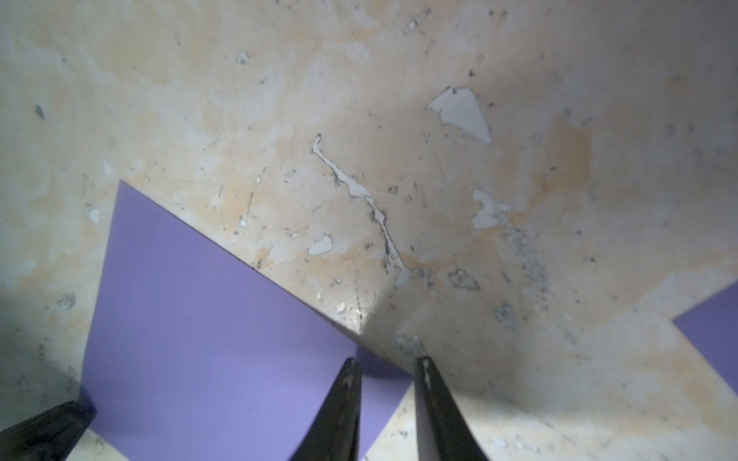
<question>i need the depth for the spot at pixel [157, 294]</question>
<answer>11.9 centimetres</answer>
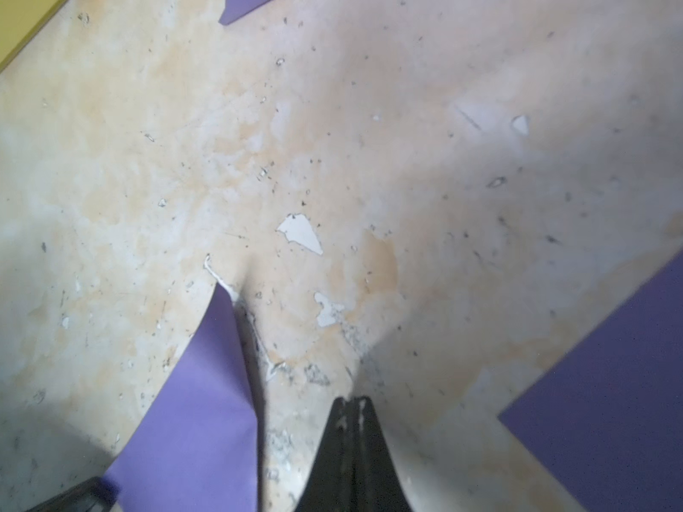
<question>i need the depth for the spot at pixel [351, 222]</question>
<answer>10.3 centimetres</answer>
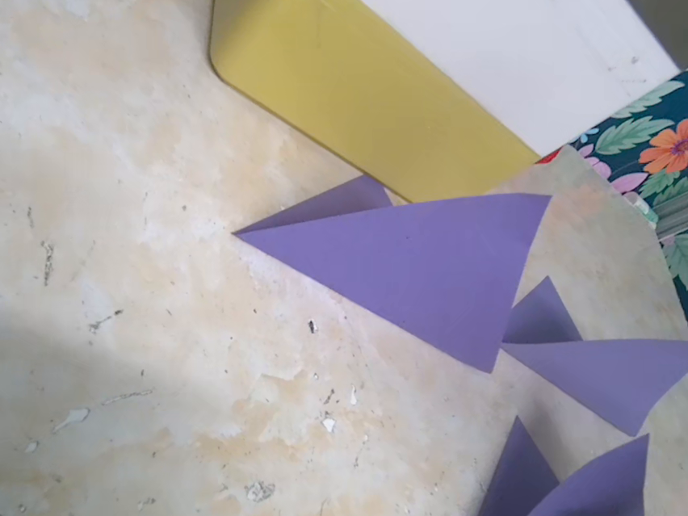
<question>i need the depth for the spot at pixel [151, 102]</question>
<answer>25.8 centimetres</answer>
